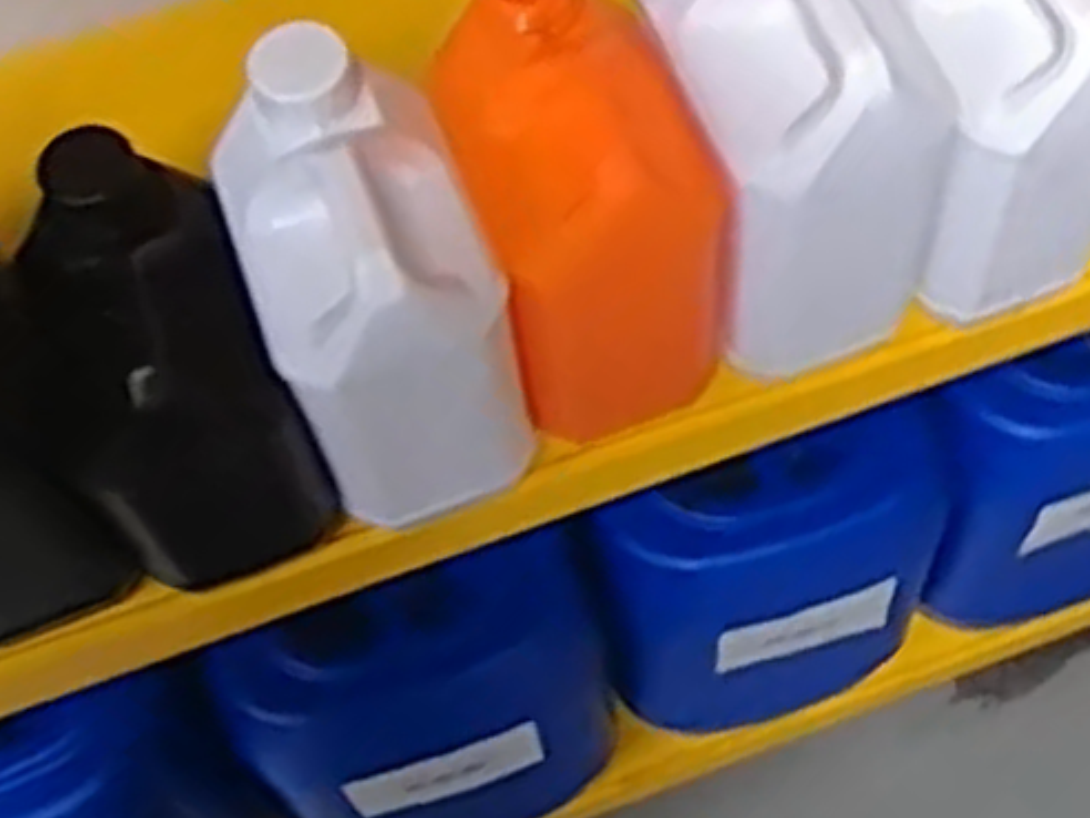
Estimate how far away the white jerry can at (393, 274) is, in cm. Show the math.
Edges: (265, 32), (469, 504)
True size ≈ 24.1 cm
Apparent size = √((469 - 265)² + (504 - 32)²) = 514 px
Focal length ≈ 1590 px
Distance = focal length × true size / apparent size = 1590 × 24.1 / 514 = 74.6 cm
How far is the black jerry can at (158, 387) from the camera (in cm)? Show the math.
Edges: (59, 134), (240, 577)
True size ≈ 22.4 cm
Apparent size = √((240 - 59)² + (577 - 134)²) = 479 px
Distance = focal length × true size / apparent size = 1590 × 22.4 / 479 = 74.4 cm
